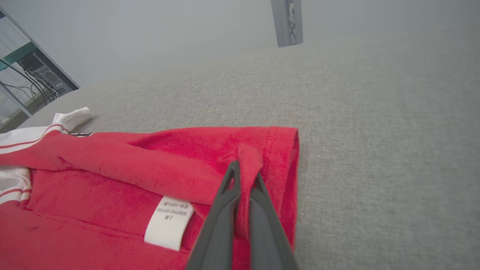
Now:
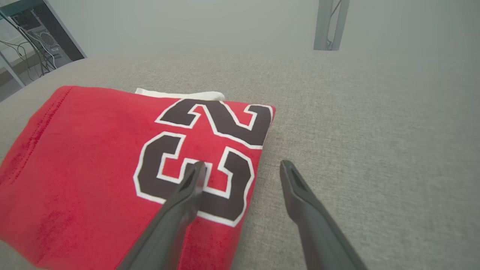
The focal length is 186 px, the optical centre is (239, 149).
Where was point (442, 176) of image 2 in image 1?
[302, 168]
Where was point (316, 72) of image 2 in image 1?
[233, 76]
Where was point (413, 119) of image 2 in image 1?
[298, 110]
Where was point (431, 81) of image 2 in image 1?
[338, 64]
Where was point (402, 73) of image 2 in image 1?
[312, 62]
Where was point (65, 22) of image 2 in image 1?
[58, 60]
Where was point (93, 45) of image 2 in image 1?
[85, 77]
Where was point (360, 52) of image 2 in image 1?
[284, 47]
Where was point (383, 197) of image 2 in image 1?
hidden
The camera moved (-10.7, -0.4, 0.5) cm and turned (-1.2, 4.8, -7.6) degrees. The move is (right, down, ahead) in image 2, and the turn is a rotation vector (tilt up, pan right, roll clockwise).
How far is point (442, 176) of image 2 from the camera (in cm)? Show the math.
Match in image 1: (302, 168)
Lens distortion: too large to triangulate
Depth by eye ~ 11.7 cm
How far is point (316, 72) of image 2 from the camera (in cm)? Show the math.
Match in image 1: (233, 76)
Lens distortion: small
Without the rotation = (233, 76) rotated by (1.2, -4.8, 7.6) degrees = (227, 70)
Disparity in x = 227 - 316 = -89 px
Pixels from centre = 227 - 239 = -12 px
Depth = (focal length * move right - pixels from centre * move ahead) / disparity = (186 * (-10.7) - (-12) * 0.5) / (-89) = (-1990.2 - (-6)) / (-89) = -1984.2 / (-89) = 22.3 cm
